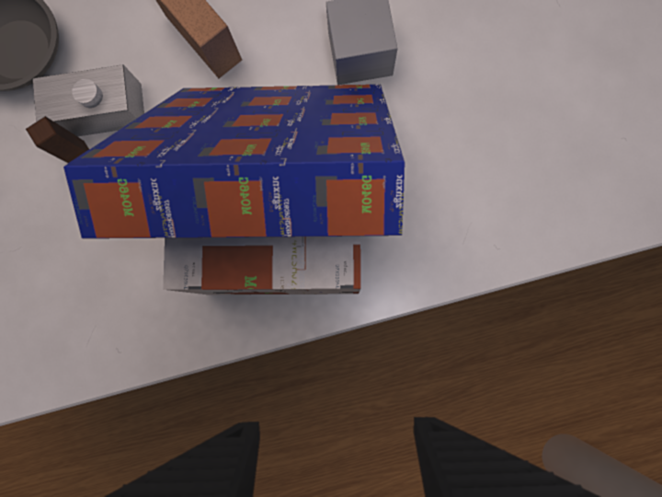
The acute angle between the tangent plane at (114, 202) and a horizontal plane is 33 degrees.
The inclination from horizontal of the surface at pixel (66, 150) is 90 degrees.
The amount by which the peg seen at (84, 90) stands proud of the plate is 1.0 centimetres.
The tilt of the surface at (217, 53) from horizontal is 90 degrees.
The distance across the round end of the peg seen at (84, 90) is 1.8 centimetres.
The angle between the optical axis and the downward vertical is 7 degrees.
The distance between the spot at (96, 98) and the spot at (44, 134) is 4.5 centimetres.
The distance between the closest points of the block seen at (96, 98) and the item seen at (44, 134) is 0.5 centimetres.
